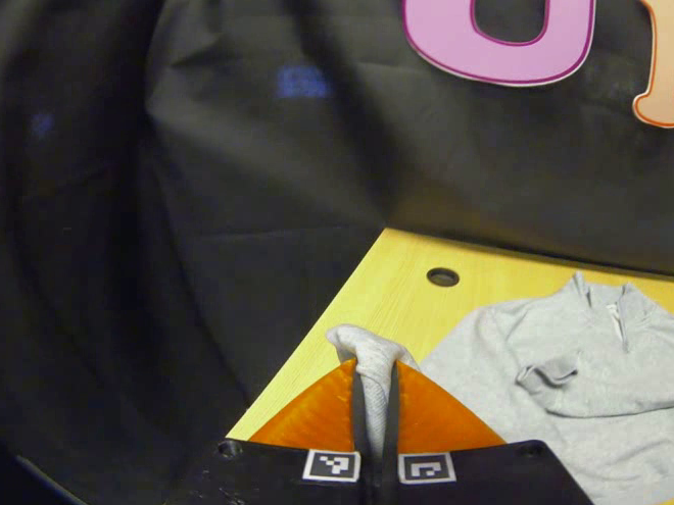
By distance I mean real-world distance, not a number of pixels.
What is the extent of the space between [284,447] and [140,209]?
1.840 feet

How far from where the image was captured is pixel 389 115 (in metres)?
0.459

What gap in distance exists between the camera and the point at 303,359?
36.0 cm

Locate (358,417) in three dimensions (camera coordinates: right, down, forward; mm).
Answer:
(5, 61, 94)

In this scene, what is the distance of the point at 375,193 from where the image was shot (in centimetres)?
56.5

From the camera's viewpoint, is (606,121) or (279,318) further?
(279,318)

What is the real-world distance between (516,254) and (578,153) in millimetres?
238

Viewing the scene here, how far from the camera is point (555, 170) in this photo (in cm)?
41.0

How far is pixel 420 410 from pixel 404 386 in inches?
0.68

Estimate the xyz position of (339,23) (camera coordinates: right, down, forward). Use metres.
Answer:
(-0.010, -0.385, 0.377)

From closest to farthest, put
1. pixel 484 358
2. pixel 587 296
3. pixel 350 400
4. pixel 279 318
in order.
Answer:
pixel 350 400 → pixel 484 358 → pixel 587 296 → pixel 279 318

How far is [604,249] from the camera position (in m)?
0.445

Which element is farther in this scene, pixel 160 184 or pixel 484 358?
pixel 160 184

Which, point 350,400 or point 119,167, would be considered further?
point 119,167

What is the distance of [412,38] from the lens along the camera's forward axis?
369mm

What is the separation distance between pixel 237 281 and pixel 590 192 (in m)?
0.687

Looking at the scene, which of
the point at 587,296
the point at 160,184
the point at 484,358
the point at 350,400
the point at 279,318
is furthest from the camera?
the point at 279,318

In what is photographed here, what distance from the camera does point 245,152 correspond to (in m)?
0.508

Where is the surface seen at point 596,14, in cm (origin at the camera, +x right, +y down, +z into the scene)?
(35.5, -38.0, 22.3)

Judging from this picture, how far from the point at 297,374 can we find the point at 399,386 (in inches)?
10.07

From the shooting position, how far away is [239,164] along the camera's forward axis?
0.520 m

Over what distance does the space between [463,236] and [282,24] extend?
516 millimetres

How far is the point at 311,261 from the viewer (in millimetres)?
633
